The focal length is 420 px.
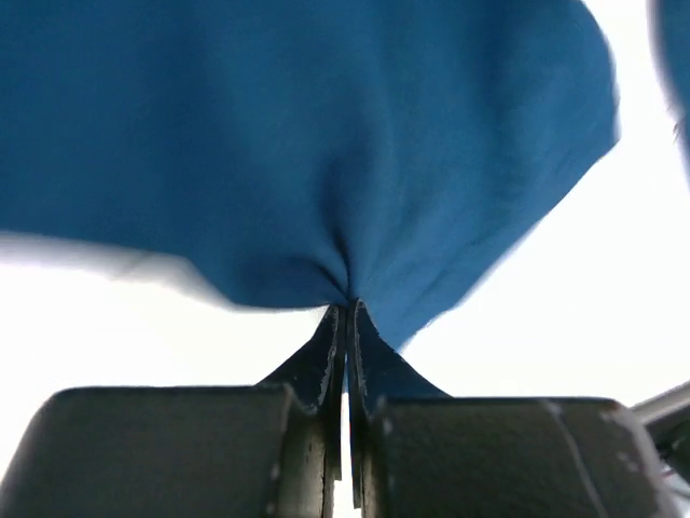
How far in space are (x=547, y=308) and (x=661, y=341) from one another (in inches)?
6.00

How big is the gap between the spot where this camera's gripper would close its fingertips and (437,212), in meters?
0.054

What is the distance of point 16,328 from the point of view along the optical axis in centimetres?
12.5

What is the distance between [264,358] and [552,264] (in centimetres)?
14.5

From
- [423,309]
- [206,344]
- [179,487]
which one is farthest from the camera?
[423,309]

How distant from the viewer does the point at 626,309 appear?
261 mm

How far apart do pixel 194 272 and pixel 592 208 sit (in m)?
0.177

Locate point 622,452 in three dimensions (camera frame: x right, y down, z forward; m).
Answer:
(0.020, 0.014, 0.031)

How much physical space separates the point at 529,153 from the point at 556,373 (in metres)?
0.169

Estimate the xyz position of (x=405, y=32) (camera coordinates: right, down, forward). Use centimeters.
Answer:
(1.7, -7.1, 13.1)

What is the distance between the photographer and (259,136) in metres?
0.129

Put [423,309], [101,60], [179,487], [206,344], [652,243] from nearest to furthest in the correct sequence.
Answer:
[179,487] < [101,60] < [206,344] < [423,309] < [652,243]

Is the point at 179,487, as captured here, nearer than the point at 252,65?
Yes

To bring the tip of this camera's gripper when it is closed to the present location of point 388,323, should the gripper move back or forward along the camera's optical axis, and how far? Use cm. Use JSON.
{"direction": "forward", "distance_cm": 3.9}

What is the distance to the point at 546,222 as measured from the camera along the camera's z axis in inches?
7.47

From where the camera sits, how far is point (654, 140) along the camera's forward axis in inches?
7.38

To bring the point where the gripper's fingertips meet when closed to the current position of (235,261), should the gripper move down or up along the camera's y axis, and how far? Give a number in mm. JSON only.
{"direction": "up", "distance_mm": 18}

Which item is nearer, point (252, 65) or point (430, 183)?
point (252, 65)

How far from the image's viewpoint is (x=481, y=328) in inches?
8.41

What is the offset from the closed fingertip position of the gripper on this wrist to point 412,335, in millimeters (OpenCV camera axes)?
(31, 16, 50)

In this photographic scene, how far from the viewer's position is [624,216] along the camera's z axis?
0.687 feet

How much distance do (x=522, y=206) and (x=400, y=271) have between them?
59 millimetres

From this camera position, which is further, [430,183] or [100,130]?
[430,183]

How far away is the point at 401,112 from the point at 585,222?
0.115 meters

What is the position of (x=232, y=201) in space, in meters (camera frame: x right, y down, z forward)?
(-0.038, -0.019, 0.136)

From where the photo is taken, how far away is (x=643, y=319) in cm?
27.7

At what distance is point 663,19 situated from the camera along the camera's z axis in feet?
0.505
